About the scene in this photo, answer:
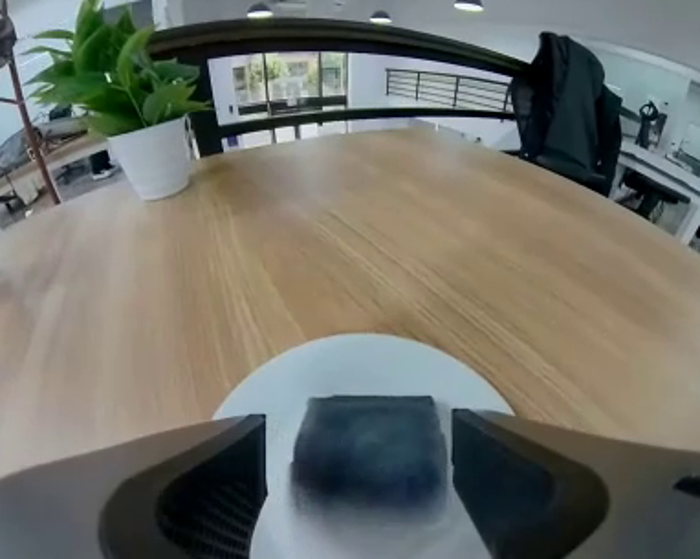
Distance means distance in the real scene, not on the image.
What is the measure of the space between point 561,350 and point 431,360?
106 mm

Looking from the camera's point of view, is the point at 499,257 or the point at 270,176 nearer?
the point at 499,257

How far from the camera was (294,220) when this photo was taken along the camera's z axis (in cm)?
30.6

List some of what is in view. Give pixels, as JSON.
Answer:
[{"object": "small dark block", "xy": [367, 453]}]

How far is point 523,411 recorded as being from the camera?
0.136m

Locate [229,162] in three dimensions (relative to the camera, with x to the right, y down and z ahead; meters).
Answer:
(-0.230, -0.224, 0.488)

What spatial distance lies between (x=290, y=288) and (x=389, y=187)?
23.1 cm

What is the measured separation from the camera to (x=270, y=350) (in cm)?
17.6

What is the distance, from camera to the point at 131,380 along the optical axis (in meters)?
0.154

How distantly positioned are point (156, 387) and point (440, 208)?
13.34 inches

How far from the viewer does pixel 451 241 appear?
0.274 m

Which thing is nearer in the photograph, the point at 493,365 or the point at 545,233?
the point at 493,365

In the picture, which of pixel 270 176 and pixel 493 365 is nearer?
pixel 493 365

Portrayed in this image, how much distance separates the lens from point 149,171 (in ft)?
1.097

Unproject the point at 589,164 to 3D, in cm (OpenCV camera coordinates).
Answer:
(100.5, -50.1, 89.2)

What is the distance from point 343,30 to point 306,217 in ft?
2.223

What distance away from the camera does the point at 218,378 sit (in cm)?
16.0

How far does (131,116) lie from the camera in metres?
0.292
